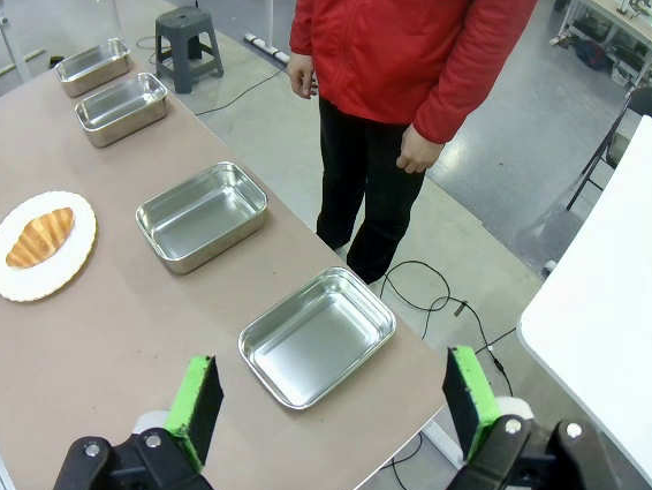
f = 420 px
In this photo, of the spot at (311, 468) and the spot at (181, 215), the one closer to the camera is the spot at (311, 468).
The spot at (75, 429) lies at roughly 0.446 m from the camera.
Measured point to point, the spot at (311, 468) and the spot at (614, 45) are 4.942 m apart.
Of the spot at (416, 451) and the spot at (415, 364), the more remote from the camera is the spot at (416, 451).
Looking at the spot at (614, 45) and the spot at (225, 241), the one further back is the spot at (614, 45).
